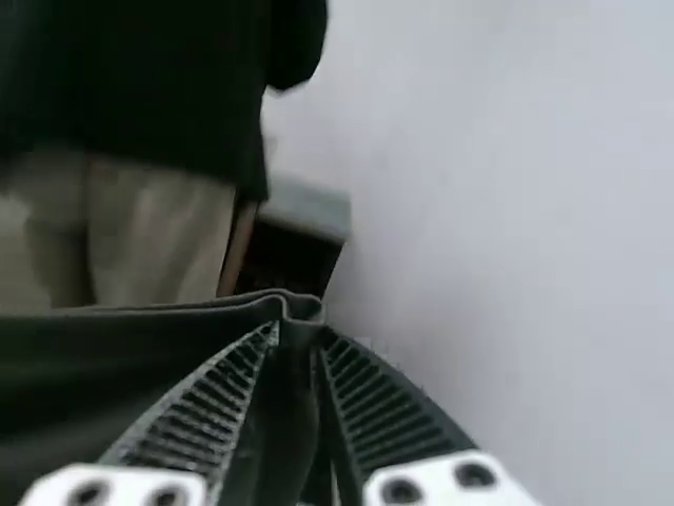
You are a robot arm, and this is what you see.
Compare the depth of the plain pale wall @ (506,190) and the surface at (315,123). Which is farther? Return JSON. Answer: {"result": "surface at (315,123)"}
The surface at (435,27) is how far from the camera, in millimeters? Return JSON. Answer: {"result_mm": 1110}
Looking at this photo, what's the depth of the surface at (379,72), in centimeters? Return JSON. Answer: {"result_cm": 119.8}
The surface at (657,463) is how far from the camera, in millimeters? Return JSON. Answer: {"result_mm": 558}
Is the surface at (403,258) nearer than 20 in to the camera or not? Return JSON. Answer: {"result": false}
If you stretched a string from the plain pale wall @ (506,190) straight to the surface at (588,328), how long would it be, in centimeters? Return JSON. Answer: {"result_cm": 31.3}
